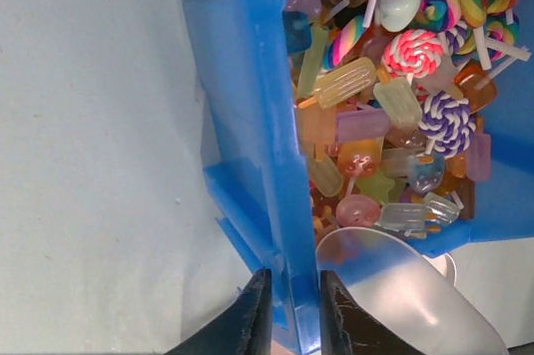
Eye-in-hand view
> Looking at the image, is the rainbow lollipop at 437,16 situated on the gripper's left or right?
right
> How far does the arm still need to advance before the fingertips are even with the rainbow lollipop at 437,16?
90 millimetres
